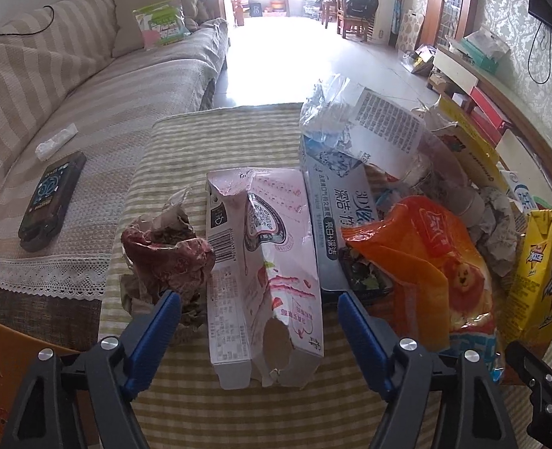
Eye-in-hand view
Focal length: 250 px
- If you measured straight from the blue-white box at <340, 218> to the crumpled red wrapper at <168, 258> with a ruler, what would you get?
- Approximately 11.1 cm.
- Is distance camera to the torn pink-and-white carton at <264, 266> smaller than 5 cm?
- No.
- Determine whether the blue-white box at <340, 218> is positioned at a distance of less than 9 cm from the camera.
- No.
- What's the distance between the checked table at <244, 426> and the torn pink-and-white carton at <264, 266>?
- Approximately 10.8 cm.
